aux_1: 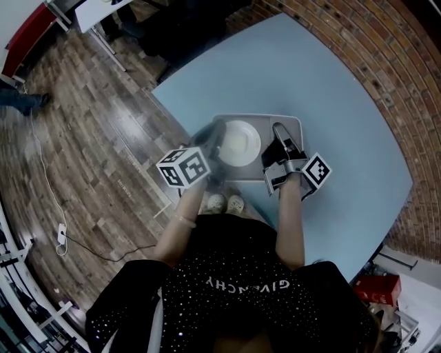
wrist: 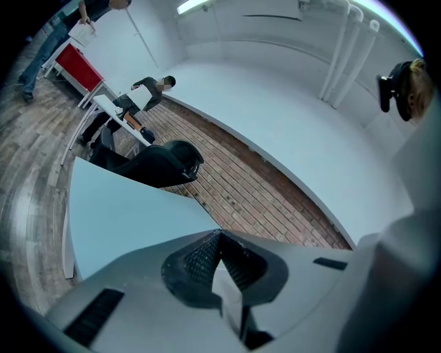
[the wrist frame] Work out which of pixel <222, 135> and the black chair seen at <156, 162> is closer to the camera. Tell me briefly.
The black chair seen at <156, 162> is nearer.
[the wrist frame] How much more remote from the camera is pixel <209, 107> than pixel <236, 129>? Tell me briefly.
Just about 16.5 centimetres.
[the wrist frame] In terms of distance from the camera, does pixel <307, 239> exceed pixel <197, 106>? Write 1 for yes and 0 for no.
0
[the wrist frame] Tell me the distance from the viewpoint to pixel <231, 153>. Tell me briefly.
The camera is 99.5 centimetres from pixel <231, 153>.
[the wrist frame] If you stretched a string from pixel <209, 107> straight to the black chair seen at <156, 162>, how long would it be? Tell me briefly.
Just about 97.5 centimetres.
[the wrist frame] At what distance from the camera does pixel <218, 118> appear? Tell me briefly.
It's 99.3 centimetres away.
